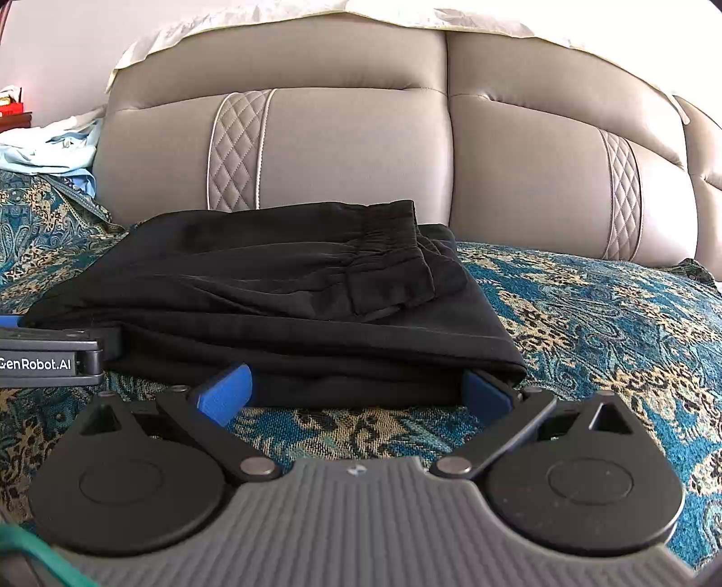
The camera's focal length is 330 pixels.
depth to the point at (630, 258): 47.3 cm
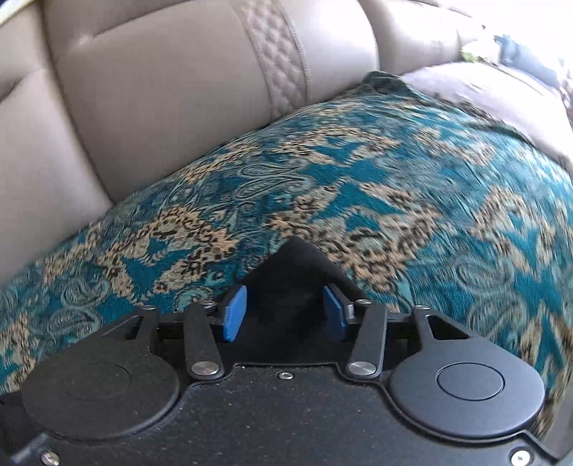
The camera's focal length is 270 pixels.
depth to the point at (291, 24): 35.9 cm
